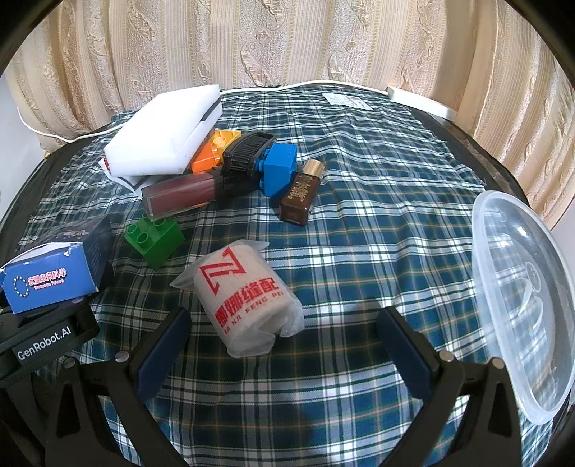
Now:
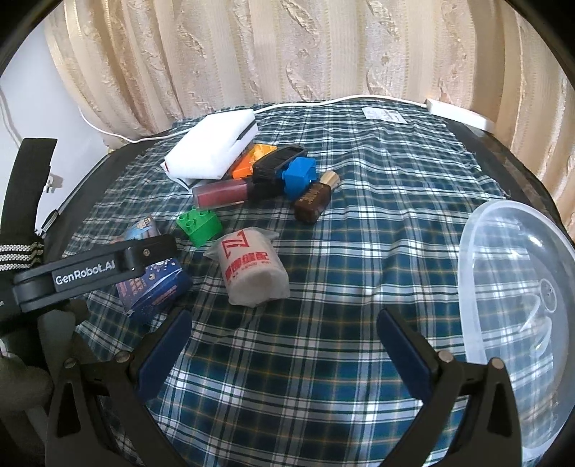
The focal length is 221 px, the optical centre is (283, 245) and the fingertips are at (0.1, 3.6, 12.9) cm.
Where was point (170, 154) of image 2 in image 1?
[113, 143]
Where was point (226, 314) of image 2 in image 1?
[220, 363]
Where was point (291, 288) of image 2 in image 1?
[303, 316]
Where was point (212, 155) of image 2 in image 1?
[172, 141]
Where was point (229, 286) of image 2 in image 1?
[227, 334]
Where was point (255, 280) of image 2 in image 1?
[265, 322]
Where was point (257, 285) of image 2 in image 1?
[268, 327]
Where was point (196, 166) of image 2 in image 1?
[149, 157]
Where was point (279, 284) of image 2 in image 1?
[293, 318]
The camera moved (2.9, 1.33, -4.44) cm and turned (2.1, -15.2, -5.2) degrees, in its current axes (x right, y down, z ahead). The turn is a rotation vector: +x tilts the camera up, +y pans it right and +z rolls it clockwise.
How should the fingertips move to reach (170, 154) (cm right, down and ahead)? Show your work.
Match in image 1: (113, 143)
Lens distortion: too large to triangulate
Depth by eye ≈ 16.8 cm
Right of the camera ≈ -10.2 cm
Down from the camera ≈ -8.2 cm
Offset = (right, down, depth) - fingertips = (-10.2, -8.2, 16.8) - (0.1, 3.6, 12.9) = (-10.3, -11.8, 3.9) cm
If I closed now, would that point be between the fingertips? no
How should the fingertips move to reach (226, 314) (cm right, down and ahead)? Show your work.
Match in image 1: (220, 363)
Lens distortion: too large to triangulate
Depth by eye ≈ 14.5 cm
Right of the camera ≈ -4.0 cm
Down from the camera ≈ 4.8 cm
Offset = (right, down, depth) - fingertips = (-4.0, 4.8, 14.5) - (0.1, 3.6, 12.9) = (-4.1, 1.2, 1.6) cm
If I closed now, would that point be between the fingertips? maybe
